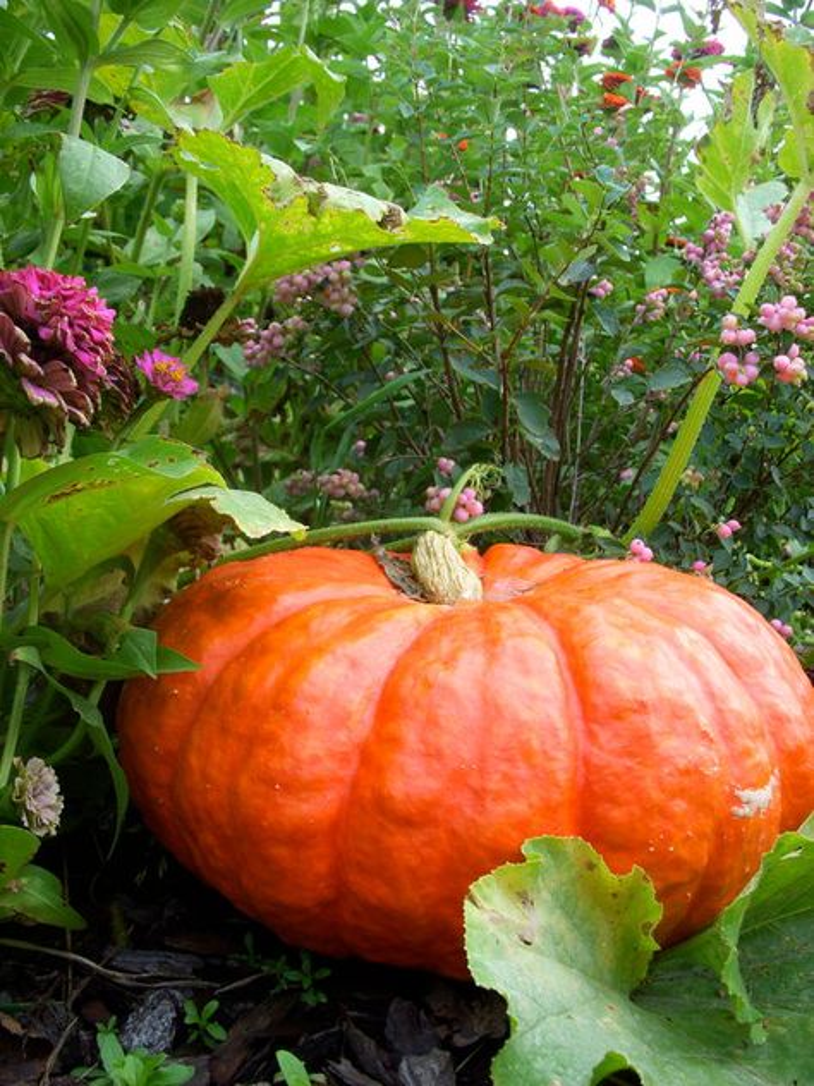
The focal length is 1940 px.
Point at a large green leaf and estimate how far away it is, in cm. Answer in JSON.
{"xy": [311, 212], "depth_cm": 98.6}
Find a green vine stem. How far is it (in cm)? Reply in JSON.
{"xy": [416, 530], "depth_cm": 112.8}
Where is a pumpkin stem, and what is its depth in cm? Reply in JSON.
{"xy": [443, 571], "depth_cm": 107.2}
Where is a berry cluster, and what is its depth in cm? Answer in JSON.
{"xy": [330, 485], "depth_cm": 124.4}
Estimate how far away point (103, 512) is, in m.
0.934
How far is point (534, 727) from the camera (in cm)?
96.3
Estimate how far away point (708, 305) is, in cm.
121.4
